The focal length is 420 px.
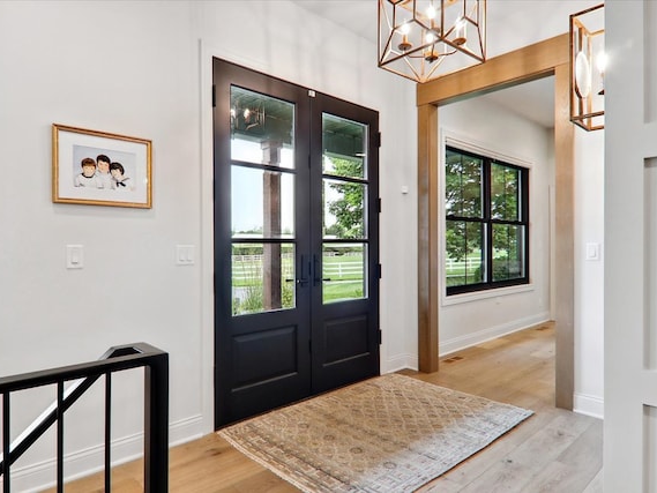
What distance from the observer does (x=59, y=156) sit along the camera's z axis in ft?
6.97

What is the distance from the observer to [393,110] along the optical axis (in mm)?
3992

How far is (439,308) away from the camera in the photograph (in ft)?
14.9

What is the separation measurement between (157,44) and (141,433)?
7.56ft

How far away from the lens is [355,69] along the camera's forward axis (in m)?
3.67

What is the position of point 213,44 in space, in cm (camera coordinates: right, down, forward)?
(-75, -131, 271)

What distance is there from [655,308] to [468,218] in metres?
4.56

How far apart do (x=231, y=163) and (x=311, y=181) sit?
27.6 inches

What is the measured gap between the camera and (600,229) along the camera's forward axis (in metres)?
2.98

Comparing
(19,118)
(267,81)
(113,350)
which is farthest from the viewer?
(267,81)

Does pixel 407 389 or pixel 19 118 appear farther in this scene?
pixel 407 389

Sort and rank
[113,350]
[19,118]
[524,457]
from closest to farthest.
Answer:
[113,350], [19,118], [524,457]

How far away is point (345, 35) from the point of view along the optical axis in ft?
11.8

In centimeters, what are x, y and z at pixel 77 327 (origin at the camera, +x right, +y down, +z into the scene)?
(-132, 43, 218)

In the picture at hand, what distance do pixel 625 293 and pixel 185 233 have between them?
2283 millimetres

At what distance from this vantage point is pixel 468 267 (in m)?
5.30

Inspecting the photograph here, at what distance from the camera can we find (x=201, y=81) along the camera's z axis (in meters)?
2.66

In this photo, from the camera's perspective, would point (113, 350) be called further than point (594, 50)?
No

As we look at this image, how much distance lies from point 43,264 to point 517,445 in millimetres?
2823

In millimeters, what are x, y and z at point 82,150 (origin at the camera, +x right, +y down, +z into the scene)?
(-1314, -512, 2204)

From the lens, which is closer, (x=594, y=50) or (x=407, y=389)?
(x=594, y=50)

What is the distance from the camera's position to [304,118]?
3.25m

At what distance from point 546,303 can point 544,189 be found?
5.74 ft
